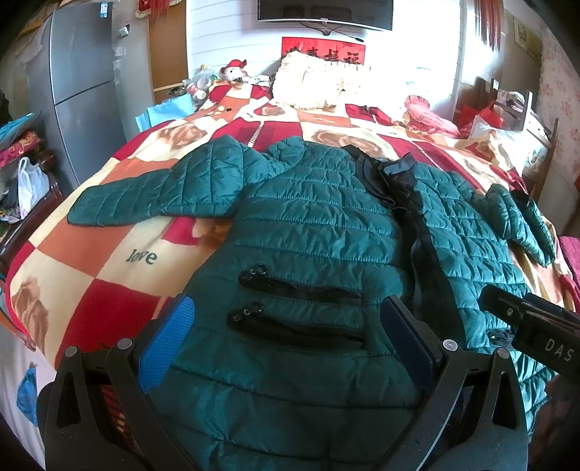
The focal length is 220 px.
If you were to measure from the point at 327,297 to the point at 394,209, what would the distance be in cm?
17.9

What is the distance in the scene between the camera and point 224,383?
5.17 inches

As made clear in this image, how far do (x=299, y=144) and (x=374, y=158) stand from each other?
5.92 inches

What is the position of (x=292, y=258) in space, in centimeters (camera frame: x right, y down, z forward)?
(0.6, 2.2, 22.5)

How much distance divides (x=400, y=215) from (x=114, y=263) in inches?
15.94

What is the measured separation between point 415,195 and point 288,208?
0.735 feet

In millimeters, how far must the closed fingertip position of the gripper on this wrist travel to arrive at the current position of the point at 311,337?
57

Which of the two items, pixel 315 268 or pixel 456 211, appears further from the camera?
pixel 456 211

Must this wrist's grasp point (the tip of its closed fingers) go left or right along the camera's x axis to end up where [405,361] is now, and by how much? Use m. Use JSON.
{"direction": "right", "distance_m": 0.051}

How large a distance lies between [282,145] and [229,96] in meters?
0.75

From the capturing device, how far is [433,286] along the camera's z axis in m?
0.20

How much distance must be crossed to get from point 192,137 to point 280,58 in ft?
3.05

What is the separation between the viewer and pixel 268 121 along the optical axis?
67.7 centimetres

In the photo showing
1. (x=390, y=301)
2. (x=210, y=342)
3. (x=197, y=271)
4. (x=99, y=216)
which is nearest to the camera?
(x=390, y=301)

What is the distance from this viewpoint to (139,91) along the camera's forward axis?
1199 mm

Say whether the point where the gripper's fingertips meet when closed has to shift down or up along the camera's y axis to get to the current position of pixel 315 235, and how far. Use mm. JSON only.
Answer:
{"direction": "up", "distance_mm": 37}

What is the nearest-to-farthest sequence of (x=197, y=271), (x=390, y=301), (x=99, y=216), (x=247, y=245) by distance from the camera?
(x=390, y=301) → (x=197, y=271) → (x=247, y=245) → (x=99, y=216)

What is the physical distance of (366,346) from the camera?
15.1 centimetres

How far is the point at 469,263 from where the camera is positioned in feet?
0.70

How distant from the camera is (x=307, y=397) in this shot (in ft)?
0.40

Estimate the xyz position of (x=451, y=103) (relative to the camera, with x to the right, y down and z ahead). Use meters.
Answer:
(1.052, -0.858, 0.941)

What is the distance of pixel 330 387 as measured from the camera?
0.13m

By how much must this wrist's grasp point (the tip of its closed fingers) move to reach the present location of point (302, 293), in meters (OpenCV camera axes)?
(0.014, 0.016, 0.065)

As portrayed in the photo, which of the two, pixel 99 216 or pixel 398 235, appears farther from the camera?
pixel 99 216

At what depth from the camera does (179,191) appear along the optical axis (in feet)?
0.99

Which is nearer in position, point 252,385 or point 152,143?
point 252,385

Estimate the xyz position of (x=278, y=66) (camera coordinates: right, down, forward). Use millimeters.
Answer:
(-51, -1026, 1061)
